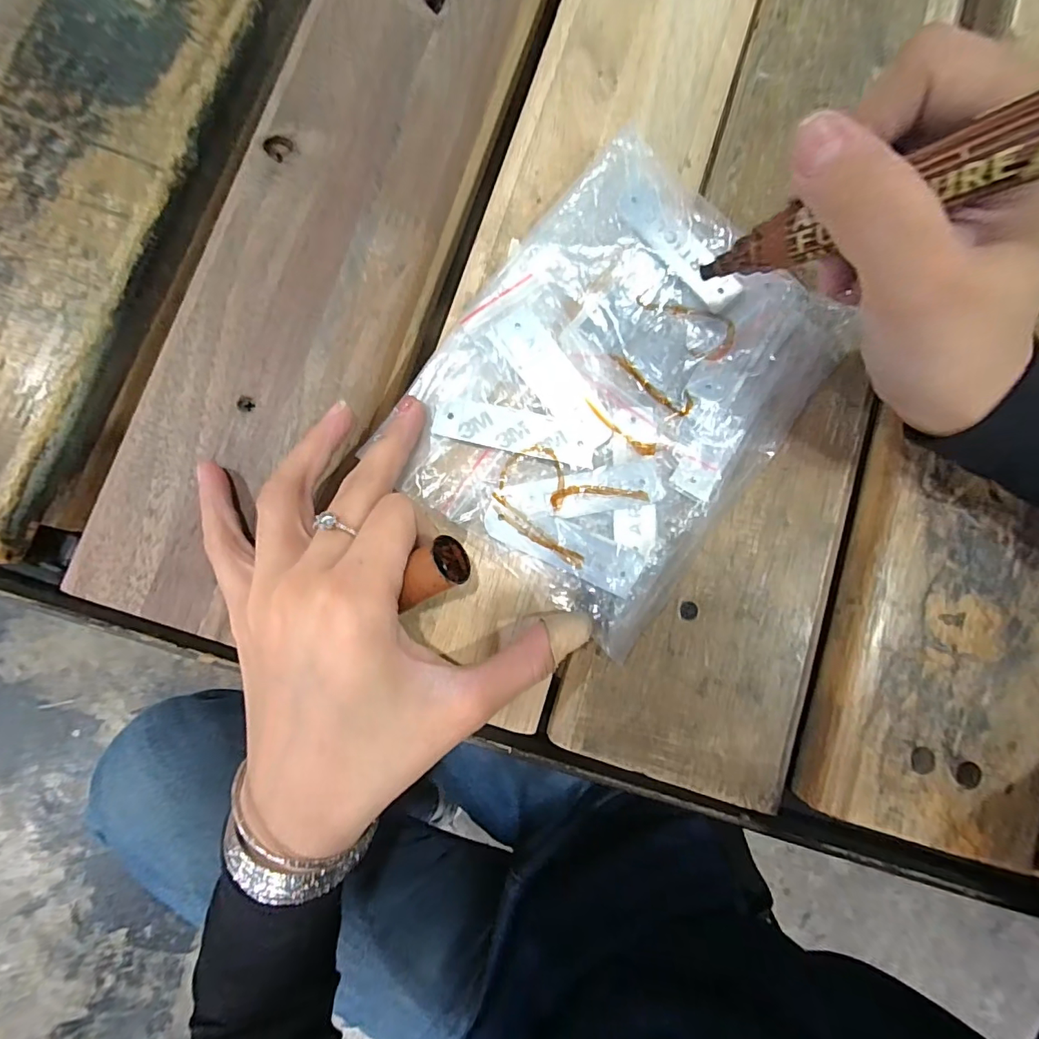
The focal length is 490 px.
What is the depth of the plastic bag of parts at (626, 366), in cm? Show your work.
Opposite edges: (734, 231), (495, 548)
Actual span ≈ 16.5 cm
Apparent span = √((734 - 495)² + (548 - 231)²) = 397 px
Distance = focal length × actual span / apparent span = 490 × 16.5 / 397 = 20.4 cm
